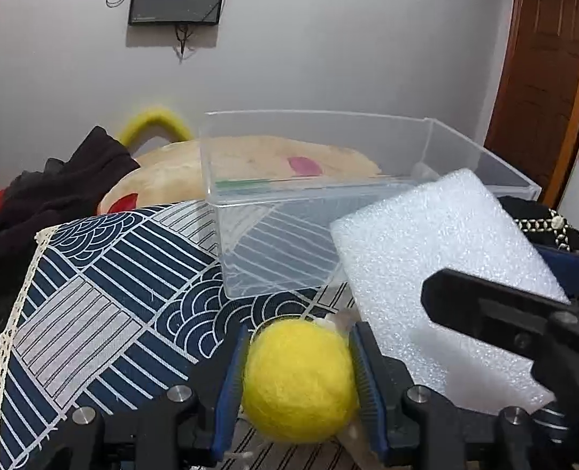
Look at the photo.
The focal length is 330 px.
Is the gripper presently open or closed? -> Partly open, around an object
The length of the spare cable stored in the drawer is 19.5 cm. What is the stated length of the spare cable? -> The spare cable is stated to be 19.5 cm long.
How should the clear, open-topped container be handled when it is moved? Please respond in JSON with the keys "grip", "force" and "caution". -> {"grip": "hold by a side wall or opposite walls", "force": "gentle", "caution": "avoid squeezing hard, as the thin transparent walls may flex or crack"}
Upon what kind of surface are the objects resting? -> The objects are resting on a surface covered with a dark blue and white patterned cloth.
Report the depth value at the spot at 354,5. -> 1375 mm
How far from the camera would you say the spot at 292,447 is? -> 129 mm
